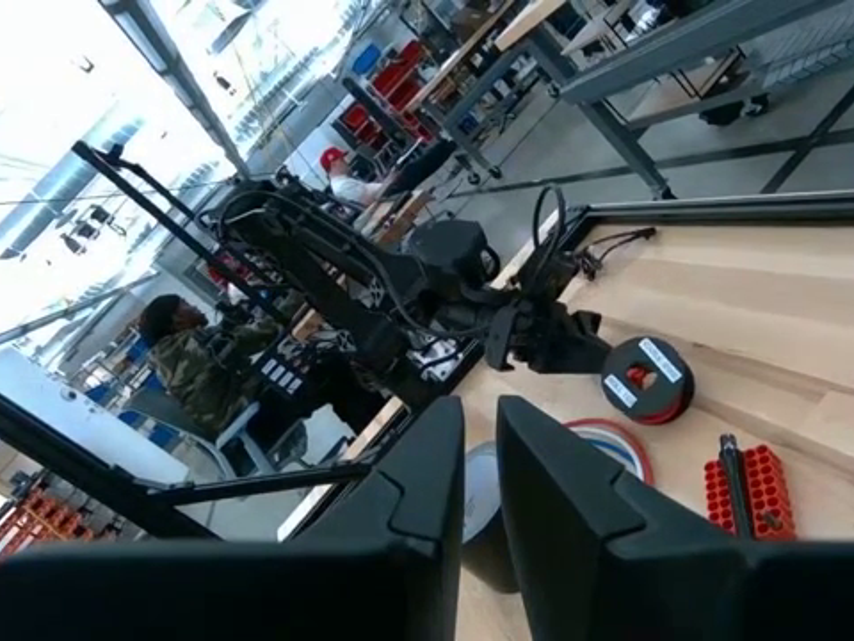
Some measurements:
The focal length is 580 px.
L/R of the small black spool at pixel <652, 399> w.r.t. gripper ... right
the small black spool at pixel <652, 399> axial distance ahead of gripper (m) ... 0.324
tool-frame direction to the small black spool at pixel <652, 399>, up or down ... down
